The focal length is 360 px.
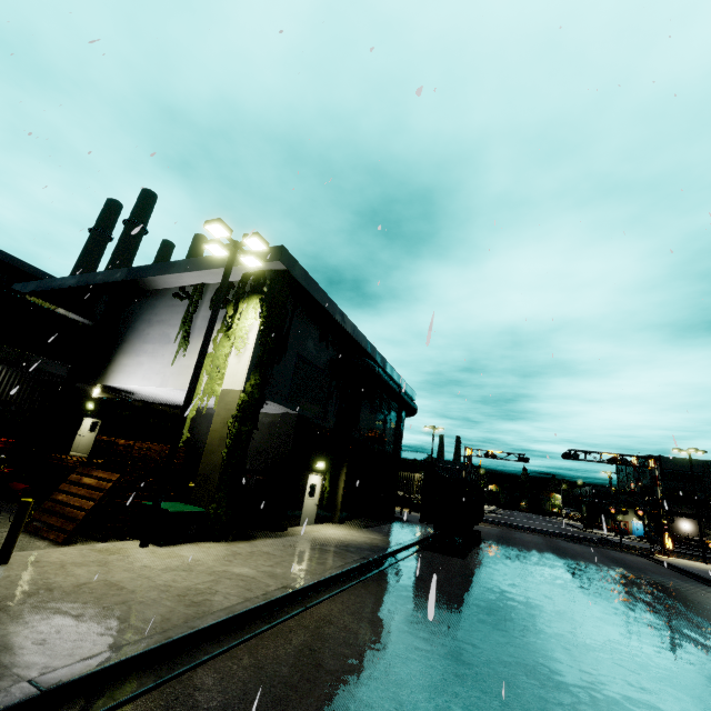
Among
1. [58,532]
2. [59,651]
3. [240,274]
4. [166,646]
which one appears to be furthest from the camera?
[240,274]

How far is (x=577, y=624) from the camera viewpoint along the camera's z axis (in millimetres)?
9789

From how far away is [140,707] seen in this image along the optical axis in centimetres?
418

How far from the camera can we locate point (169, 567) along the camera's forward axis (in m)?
8.37

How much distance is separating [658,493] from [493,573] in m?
30.1

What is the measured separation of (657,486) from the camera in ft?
111

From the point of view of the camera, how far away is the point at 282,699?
4.72 metres

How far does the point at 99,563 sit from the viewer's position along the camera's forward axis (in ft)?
25.8

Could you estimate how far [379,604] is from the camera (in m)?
8.88

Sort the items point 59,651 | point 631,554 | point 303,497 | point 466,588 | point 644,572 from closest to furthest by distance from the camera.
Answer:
point 59,651 → point 466,588 → point 303,497 → point 644,572 → point 631,554

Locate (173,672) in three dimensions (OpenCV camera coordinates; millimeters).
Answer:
(-2451, 4280, 4797)

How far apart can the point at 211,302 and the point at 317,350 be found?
5.58 metres

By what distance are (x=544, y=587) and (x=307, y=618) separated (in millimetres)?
11063

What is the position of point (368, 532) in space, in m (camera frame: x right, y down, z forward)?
(0.67, 9.28, 18.61)

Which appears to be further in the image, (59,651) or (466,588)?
(466,588)

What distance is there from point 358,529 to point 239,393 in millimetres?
11238

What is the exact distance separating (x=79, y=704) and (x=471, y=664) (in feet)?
19.9

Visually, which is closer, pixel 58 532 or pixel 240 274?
pixel 58 532

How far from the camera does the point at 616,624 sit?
10359 millimetres

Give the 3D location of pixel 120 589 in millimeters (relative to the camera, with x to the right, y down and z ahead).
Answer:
(-4425, 4404, 6695)

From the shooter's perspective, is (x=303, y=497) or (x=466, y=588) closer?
(x=466, y=588)

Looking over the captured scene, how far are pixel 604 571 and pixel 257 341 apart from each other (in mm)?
22816

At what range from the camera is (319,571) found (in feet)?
32.8
